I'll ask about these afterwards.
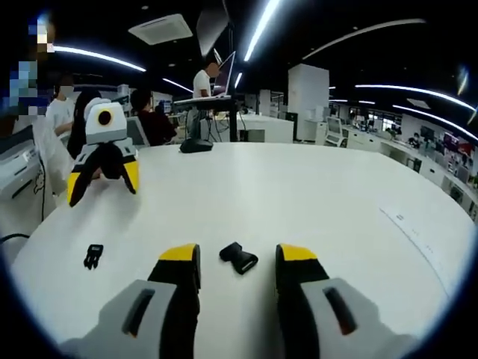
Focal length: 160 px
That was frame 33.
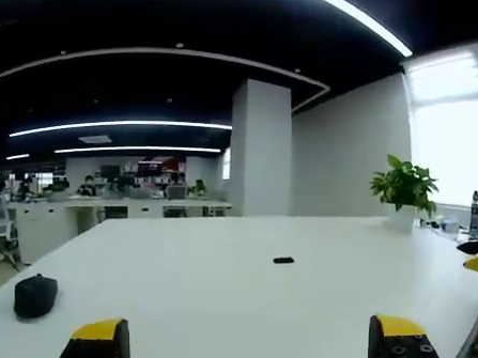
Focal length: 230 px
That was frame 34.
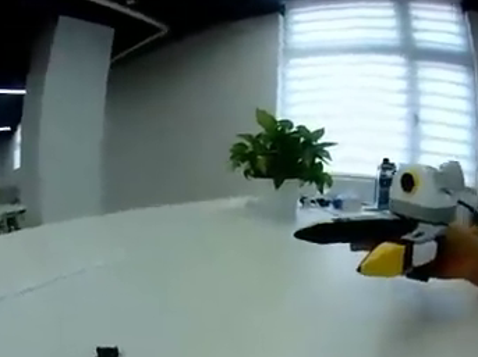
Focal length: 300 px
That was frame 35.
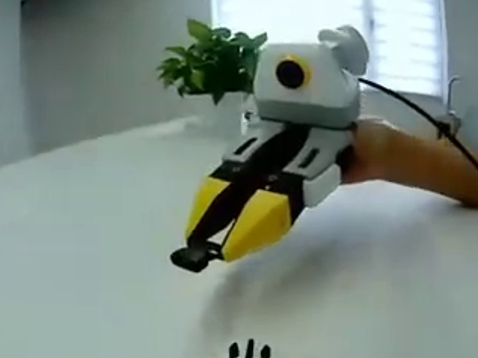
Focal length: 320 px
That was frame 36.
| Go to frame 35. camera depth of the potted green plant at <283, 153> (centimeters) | 100 |
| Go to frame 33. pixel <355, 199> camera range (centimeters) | 20 |
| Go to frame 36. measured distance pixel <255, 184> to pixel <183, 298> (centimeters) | 9 |
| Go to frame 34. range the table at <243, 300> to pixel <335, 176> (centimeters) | 327 |
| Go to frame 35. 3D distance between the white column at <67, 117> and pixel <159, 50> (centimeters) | 143 |
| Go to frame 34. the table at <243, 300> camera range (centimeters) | 26 |
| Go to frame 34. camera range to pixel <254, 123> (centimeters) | 309 |
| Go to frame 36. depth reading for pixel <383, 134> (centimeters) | 27 |
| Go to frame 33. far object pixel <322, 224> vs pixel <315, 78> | pixel <315, 78> |
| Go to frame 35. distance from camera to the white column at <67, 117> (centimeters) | 242 |
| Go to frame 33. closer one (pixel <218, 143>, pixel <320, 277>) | pixel <320, 277> |
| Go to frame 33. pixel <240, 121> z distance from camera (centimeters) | 181 |
